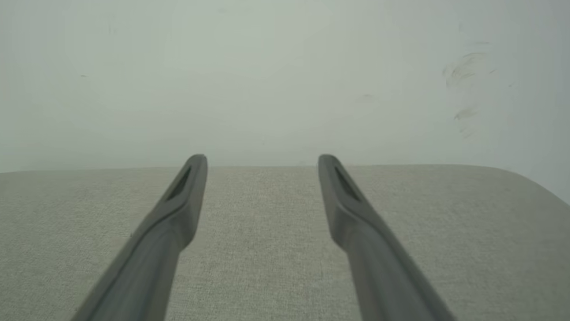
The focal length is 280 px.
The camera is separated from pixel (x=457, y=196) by 38.6 centimetres.
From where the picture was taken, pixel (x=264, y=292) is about 25.1 centimetres away.
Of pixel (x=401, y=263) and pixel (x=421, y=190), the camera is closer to pixel (x=401, y=263).
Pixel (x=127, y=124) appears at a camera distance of 66.8 centimetres.
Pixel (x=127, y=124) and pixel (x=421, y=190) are 65.5 centimetres apart.
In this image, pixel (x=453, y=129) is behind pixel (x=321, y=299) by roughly 39.0 centimetres.
